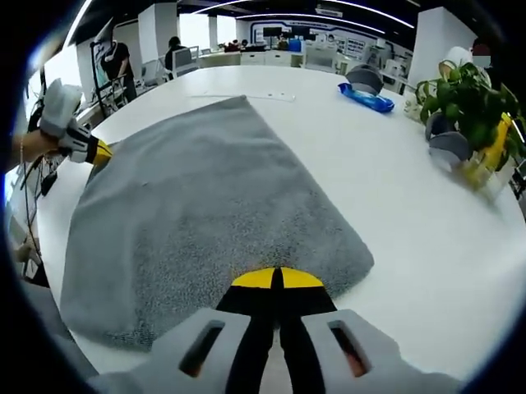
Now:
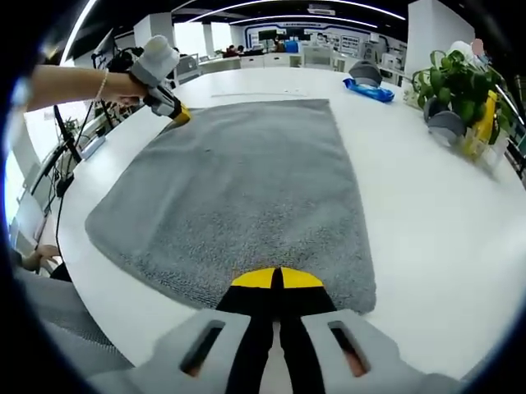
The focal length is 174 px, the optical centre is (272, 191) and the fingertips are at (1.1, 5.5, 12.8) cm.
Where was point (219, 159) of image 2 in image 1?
[160, 188]
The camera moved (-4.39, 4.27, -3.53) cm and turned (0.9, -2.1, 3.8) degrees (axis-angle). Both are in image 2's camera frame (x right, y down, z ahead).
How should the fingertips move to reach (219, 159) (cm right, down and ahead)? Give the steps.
Match in image 1: (160, 188)
Lens distortion: too large to triangulate
Depth by eye: about 21.1 cm
Right of the camera: about -6.7 cm
Down from the camera: about -4.1 cm
Offset = (right, down, depth) - fingertips = (-6.7, -4.1, 21.1) - (1.1, 5.5, 12.8) = (-7.8, -9.6, 8.3) cm
Is that point where the fingertips would close? no
